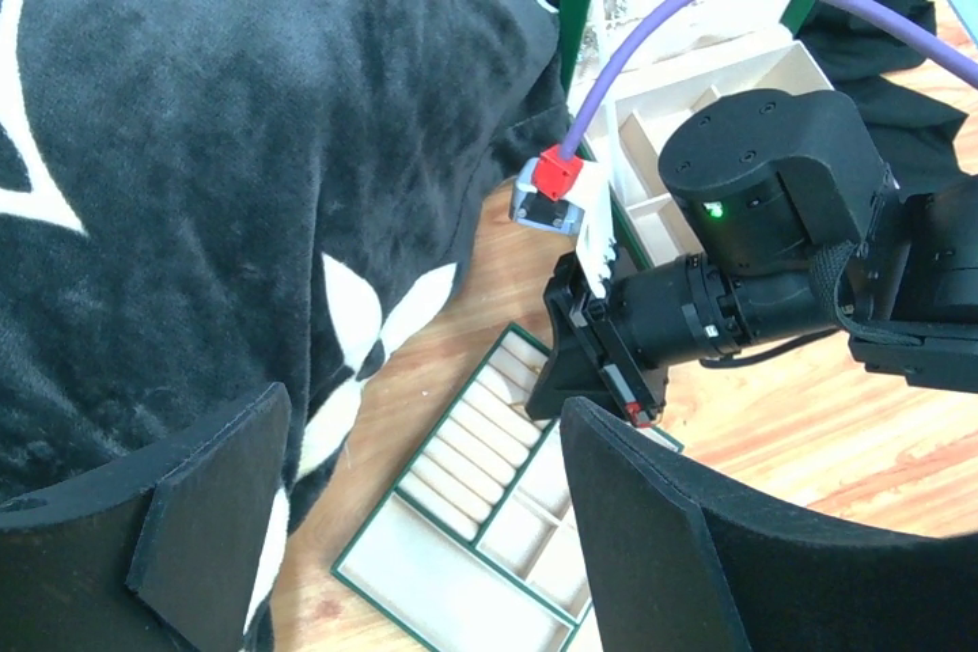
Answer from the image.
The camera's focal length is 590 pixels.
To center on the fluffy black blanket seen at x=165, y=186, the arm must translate left.
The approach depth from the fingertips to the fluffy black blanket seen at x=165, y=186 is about 12 centimetres.
